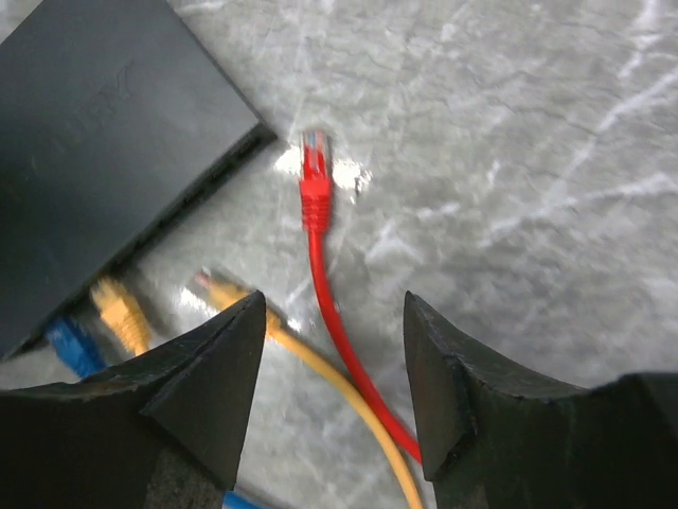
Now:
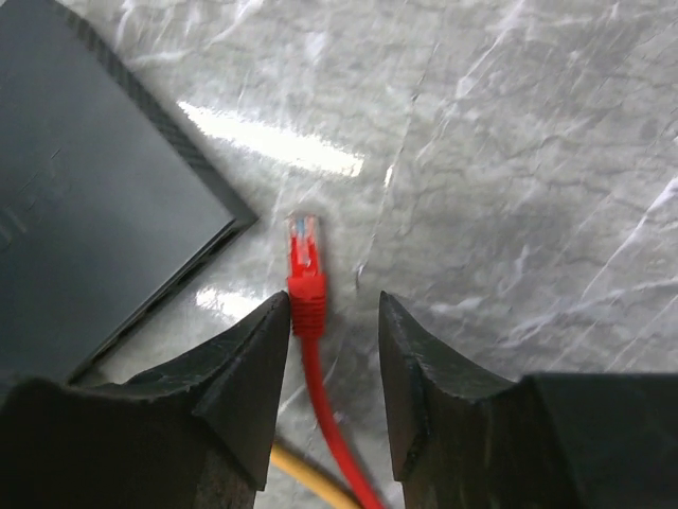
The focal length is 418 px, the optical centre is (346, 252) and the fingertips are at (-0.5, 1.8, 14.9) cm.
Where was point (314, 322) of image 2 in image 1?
[319, 219]
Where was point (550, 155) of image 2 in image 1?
[516, 86]
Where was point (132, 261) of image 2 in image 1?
[175, 156]
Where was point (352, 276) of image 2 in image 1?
[353, 184]
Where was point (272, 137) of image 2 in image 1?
[292, 71]
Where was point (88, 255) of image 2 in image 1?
[139, 150]
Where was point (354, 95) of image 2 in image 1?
[359, 38]
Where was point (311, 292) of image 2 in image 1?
[319, 193]
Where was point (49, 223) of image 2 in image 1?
[110, 125]
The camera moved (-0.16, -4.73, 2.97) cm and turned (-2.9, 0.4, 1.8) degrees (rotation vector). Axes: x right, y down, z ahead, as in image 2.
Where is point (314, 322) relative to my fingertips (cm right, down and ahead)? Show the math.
Same point in image 1: (319, 219)
Lens distortion: small
Without the rotation = (319, 219) rotated by (2.9, -0.4, -1.8) degrees = (315, 199)
Disparity in y = 199 - 322 = -123 px
Pixels from centre = 199 - 252 = -53 px
Depth = (focal length · move down - pixels from centre · move ahead) / disparity = (418 · (-4.73) - (-53) · 2.97) / (-123) = (-1977.14 - (-157.41)) / (-123) = -1819.73 / (-123) = 14.8 cm
Right of the camera = (x - centre x) · depth / focal length = (314 - 346) · 14.8 / 418 = -1.1 cm
Down from the camera = (y - centre y) · depth / focal length = (322 - 252) · 14.8 / 418 = 2.5 cm
From the fingertips = (right, down, depth) - fingertips = (-1.1, 2.5, 14.8) - (-0.5, 1.8, 14.9) = (-0.6, 0.7, -0.1) cm
Between the fingers? yes
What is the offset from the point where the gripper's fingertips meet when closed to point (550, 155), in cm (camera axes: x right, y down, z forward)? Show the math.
Same point in image 1: (516, 86)
Lens distortion: small
Without the rotation = (516, 86) rotated by (2.9, -0.4, -1.8) degrees = (511, 56)
Disparity in y = 56 - 155 = -99 px
Pixels from centre = 56 - 252 = -196 px
Depth = (focal length · move down - pixels from centre · move ahead) / disparity = (418 · (-4.73) - (-196) · 2.97) / (-99) = (-1977.14 - (-582.12)) / (-99) = -1395.02 / (-99) = 14.1 cm
Right of the camera = (x - centre x) · depth / focal length = (550 - 346) · 14.1 / 418 = 6.9 cm
Down from the camera = (y - centre y) · depth / focal length = (155 - 252) · 14.1 / 418 = -3.3 cm
From the fingertips = (right, down, depth) - fingertips = (6.9, -3.3, 14.1) - (-0.5, 1.8, 14.9) = (7.4, -5.1, -0.8) cm
Between the fingers? no
